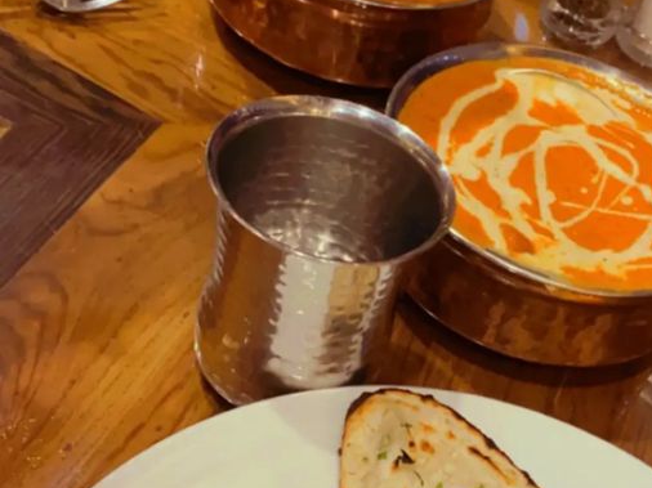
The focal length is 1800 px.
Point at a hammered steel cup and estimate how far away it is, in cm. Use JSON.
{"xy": [311, 244], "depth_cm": 64.4}
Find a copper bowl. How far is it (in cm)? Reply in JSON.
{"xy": [531, 294], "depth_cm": 63.3}
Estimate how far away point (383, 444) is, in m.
0.586
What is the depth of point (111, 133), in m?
0.685
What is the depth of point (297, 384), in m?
0.603
